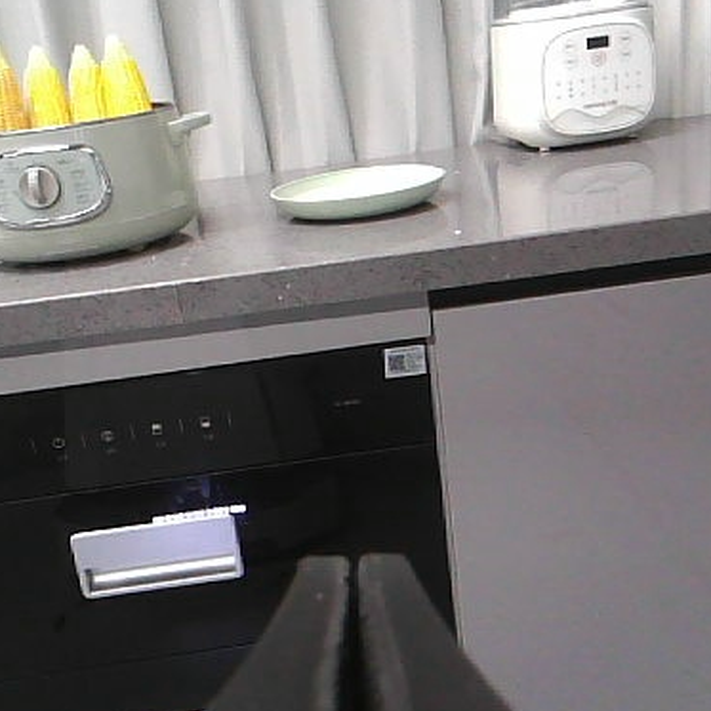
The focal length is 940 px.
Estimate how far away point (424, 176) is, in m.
1.09
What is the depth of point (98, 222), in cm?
93.2
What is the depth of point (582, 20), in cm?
120.8
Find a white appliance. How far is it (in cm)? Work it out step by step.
Location: (572, 46)
Opposite edges: (493, 57), (655, 51)
Span in pixels = sqrt((655 - 493)**2 + (57 - 51)**2) = 162 px
Actual span ~ 21.4 cm
Distance = focal length * actual span / span in pixels = 940 * 21.4 / 162 = 124.2 cm
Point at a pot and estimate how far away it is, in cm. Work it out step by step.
Location: (98, 185)
Opposite edges: (64, 126), (83, 256)
Span in pixels = sqrt((83 - 64)**2 + (256 - 126)**2) = 131 px
Actual span ~ 12.5 cm
Distance = focal length * actual span / span in pixels = 940 * 12.5 / 131 = 89.7 cm
